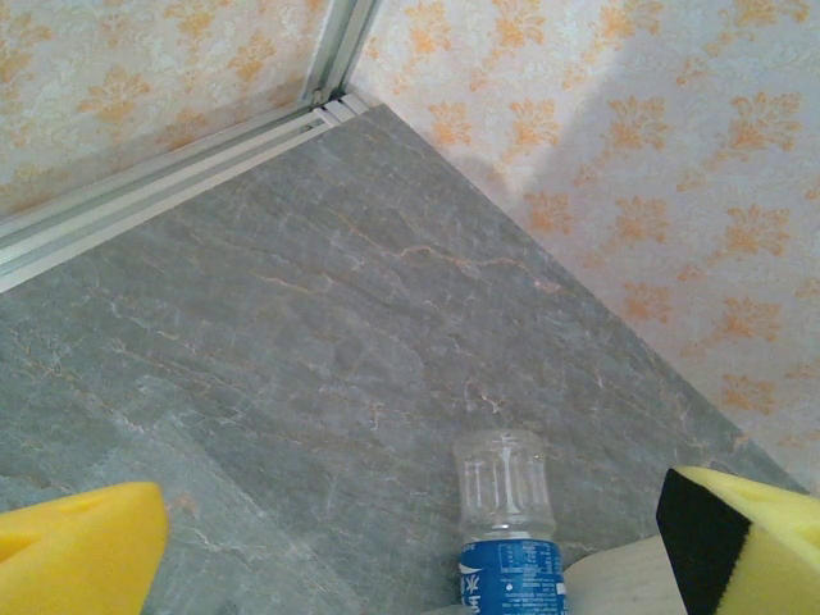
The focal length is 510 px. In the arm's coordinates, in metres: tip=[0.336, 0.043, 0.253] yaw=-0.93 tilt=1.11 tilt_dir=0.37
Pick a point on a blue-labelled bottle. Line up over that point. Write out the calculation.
Blue-labelled bottle: at (509, 545)
Where the gripper would land: (208, 594)
Error right in the picture ≈ 0.160 m
Error up in the picture ≈ 0.028 m
Picture right, in the arm's axes = (cos(yaw), sin(yaw)) = (cos(-0.93), sin(-0.93)) = (0.598, -0.802)
Picture up, in the arm's axes = (-sin(yaw), cos(yaw)) = (0.802, 0.598)
Move = error right × picture right + error up × picture up = 0.160 × (0.598, -0.802) + 0.028 × (0.802, 0.598) = (0.118, -0.112) m
Goal = tip + move = (0.336, 0.043) + (0.118, -0.112) = (0.454, -0.069) m
Length of the move = √(0.118² + (-0.112)²) = 0.163 m
Already lined up (within 0.02 m)? 0.163 ≥ 0.02, so no
